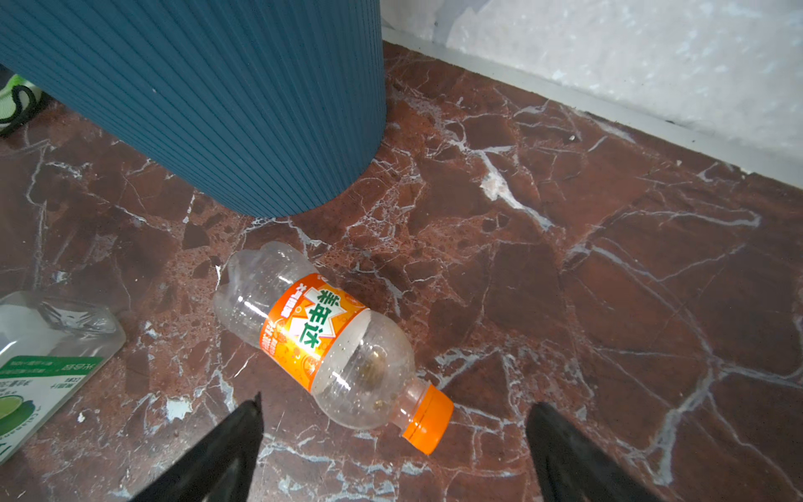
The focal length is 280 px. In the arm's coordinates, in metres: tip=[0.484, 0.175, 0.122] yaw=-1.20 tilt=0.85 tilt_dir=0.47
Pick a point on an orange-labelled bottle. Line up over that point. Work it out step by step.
Orange-labelled bottle: pixel (320, 343)
Spot straight below the gripper: (400, 399)
Error right in the picture ≈ -0.042 m
Error up in the picture ≈ 0.027 m
Picture right, in the arm's axes = (cos(yaw), sin(yaw)) = (cos(-1.20), sin(-1.20)) = (0.362, -0.932)
Picture up, in the arm's axes = (-sin(yaw), cos(yaw)) = (0.932, 0.362)
Move = error right × picture right + error up × picture up = -0.042 × (0.362, -0.932) + 0.027 × (0.932, 0.362) = (0.010, 0.049) m
Goal = tip + move = (0.484, 0.175) + (0.010, 0.049) = (0.494, 0.224) m
Distance to move = √(0.010² + 0.049²) = 0.050 m
Already lined up (within 0.02 m)? 0.050 ≥ 0.02, so no
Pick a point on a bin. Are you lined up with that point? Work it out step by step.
Bin: pixel (216, 109)
Spot straight below the gripper: (400, 399)
Error right in the picture ≈ -0.085 m
Error up in the picture ≈ 0.129 m
Picture right, in the arm's axes = (cos(yaw), sin(yaw)) = (cos(-1.20), sin(-1.20)) = (0.362, -0.932)
Picture up, in the arm's axes = (-sin(yaw), cos(yaw)) = (0.932, 0.362)
Move = error right × picture right + error up × picture up = -0.085 × (0.362, -0.932) + 0.129 × (0.932, 0.362) = (0.089, 0.126) m
Goal = tip + move = (0.484, 0.175) + (0.089, 0.126) = (0.573, 0.301) m
Distance to move = √(0.089² + 0.126²) = 0.154 m
Lined up (within 0.02 m)? 0.154 ≥ 0.02, so no
